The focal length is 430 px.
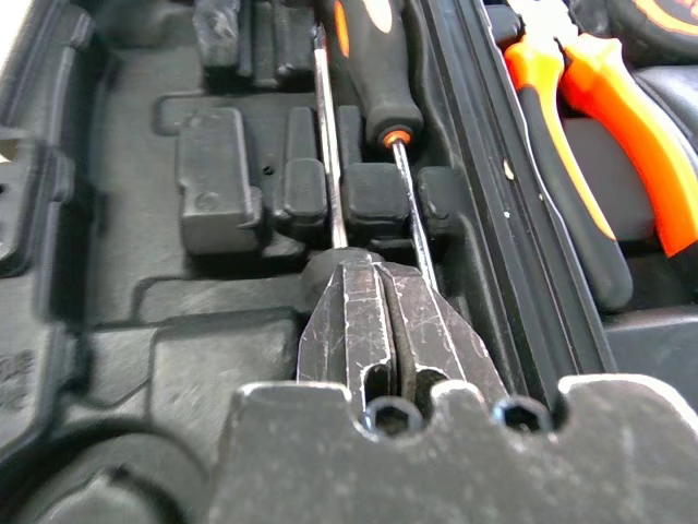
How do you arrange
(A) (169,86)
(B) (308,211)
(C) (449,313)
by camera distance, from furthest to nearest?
1. (A) (169,86)
2. (B) (308,211)
3. (C) (449,313)

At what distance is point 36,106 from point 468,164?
138 millimetres

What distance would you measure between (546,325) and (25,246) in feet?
0.454

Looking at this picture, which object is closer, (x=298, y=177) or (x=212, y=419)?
(x=212, y=419)

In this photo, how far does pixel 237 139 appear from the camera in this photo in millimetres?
138

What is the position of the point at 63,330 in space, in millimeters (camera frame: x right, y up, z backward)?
(-72, -19, -111)

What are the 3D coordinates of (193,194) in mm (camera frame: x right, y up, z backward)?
(-44, 19, -126)

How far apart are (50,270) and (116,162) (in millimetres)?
52

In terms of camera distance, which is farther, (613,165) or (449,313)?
(613,165)

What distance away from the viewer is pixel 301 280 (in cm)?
13.2

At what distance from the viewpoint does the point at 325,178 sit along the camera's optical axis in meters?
0.140

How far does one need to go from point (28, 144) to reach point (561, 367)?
16.2 centimetres

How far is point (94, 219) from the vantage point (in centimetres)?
14.1

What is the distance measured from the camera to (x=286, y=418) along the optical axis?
4.8 centimetres

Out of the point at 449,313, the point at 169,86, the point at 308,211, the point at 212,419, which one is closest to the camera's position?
the point at 449,313

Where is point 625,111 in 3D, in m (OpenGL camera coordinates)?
(0.101, 0.053, -0.153)

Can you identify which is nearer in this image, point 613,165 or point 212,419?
point 212,419

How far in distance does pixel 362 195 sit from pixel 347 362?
7.7 cm

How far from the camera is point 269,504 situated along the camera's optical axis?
0.039m

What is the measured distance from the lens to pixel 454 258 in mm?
133

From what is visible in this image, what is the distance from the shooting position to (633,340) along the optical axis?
4.60 inches

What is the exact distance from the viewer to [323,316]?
0.074 meters
